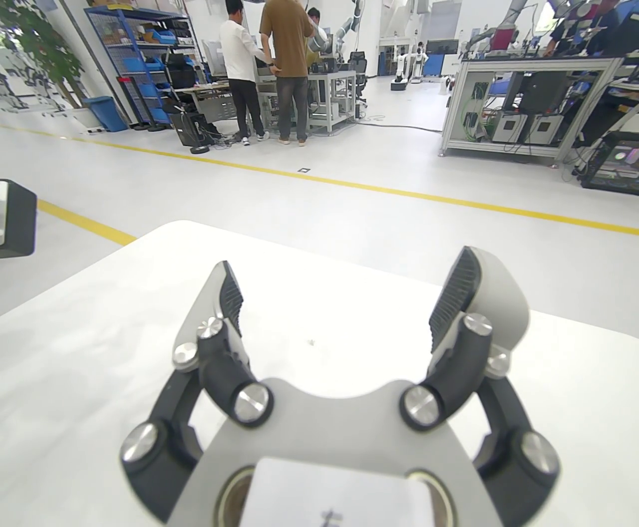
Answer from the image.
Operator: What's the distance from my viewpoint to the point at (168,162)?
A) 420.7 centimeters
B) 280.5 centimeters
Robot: B) 280.5 centimeters
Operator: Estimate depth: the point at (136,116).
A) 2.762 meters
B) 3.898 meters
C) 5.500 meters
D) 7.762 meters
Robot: B) 3.898 meters
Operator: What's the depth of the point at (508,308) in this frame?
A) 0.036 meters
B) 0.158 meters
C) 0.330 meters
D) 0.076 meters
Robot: D) 0.076 meters
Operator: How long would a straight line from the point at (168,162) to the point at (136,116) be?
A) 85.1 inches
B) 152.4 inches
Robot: A) 85.1 inches
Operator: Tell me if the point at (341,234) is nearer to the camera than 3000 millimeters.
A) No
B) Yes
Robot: B) Yes
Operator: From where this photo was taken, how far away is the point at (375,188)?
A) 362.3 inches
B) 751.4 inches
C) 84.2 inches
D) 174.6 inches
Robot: C) 84.2 inches
